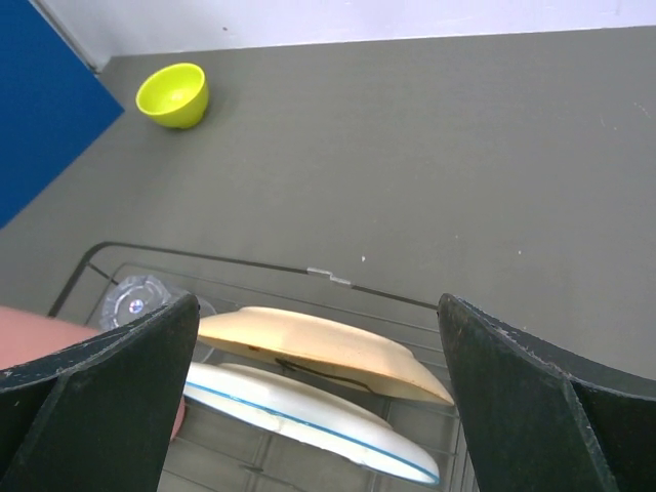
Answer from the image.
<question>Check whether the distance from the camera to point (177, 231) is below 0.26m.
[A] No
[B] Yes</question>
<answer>A</answer>
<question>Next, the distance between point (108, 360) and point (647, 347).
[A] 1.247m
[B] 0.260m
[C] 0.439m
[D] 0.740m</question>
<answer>C</answer>
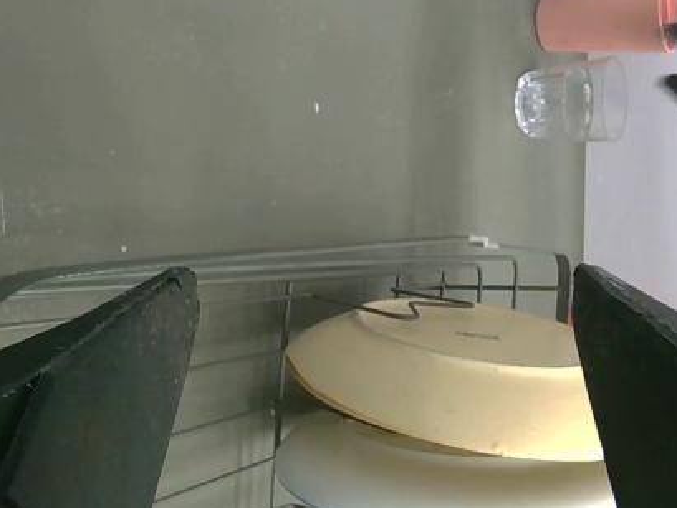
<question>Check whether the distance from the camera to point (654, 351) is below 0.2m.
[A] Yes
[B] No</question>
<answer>A</answer>
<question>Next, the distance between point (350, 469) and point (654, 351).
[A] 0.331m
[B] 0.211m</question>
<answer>B</answer>
